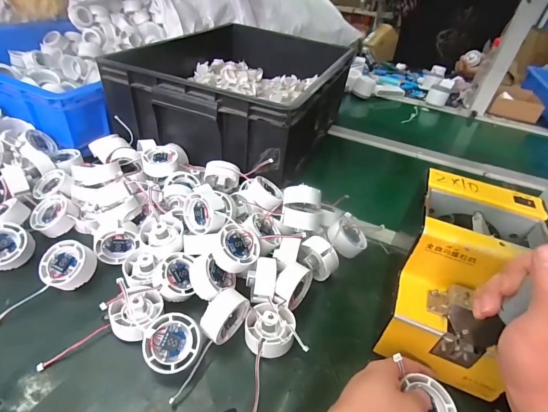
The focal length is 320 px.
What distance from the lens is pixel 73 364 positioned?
323 mm

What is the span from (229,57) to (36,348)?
0.776 m

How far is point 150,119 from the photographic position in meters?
0.554

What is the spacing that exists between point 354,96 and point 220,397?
37.19 inches

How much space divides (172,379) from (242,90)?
22.19 inches

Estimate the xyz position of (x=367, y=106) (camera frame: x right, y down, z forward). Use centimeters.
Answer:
(30.1, -31.9, 102.8)

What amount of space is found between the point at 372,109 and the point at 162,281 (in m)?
0.909

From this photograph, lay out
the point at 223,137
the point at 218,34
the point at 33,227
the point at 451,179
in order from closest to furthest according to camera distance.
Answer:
the point at 451,179 → the point at 33,227 → the point at 223,137 → the point at 218,34

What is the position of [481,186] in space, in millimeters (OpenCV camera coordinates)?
(236, -23, 365)

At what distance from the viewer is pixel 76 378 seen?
31.2cm

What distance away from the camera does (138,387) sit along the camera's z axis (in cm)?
30.7

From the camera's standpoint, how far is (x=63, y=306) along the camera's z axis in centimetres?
36.7

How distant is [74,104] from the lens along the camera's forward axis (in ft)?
1.734

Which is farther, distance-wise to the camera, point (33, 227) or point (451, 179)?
point (33, 227)

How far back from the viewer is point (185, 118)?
56.5 centimetres

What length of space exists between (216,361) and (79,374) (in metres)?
0.132

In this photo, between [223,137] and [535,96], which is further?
[535,96]

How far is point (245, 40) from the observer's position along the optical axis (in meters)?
0.858

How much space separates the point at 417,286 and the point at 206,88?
38.3 centimetres

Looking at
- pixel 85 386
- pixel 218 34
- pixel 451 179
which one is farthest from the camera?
pixel 218 34

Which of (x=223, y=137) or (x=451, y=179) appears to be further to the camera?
(x=223, y=137)

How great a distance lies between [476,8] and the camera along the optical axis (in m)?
1.230

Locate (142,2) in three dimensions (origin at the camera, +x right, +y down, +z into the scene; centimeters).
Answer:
(-36.3, -56.0, 88.4)
